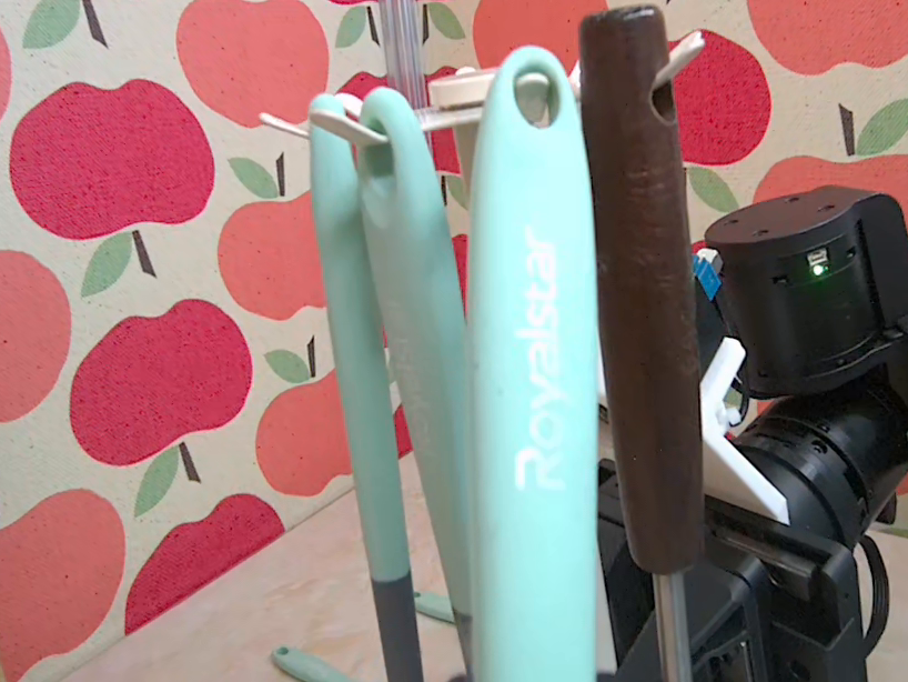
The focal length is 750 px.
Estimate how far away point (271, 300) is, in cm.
82.8
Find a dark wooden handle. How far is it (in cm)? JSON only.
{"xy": [662, 311], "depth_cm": 15.9}
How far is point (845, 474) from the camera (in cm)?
27.0
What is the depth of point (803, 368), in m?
0.271
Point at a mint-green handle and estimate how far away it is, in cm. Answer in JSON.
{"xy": [528, 260], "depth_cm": 8.7}
